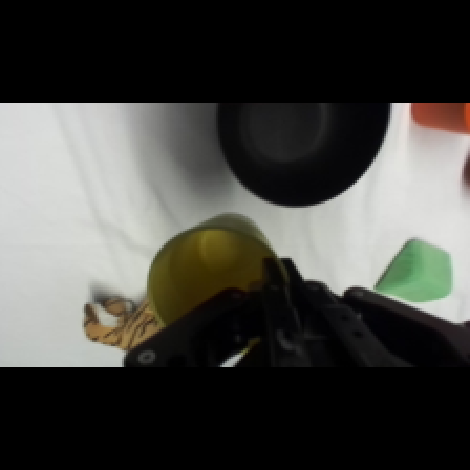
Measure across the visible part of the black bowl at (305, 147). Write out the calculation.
Physical size ≈ 15.6 cm
Edges: (225, 155), (374, 155)
Size in the image = 374 - 225 = 149 px
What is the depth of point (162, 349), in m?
0.08
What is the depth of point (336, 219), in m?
0.35
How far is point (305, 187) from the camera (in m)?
0.30
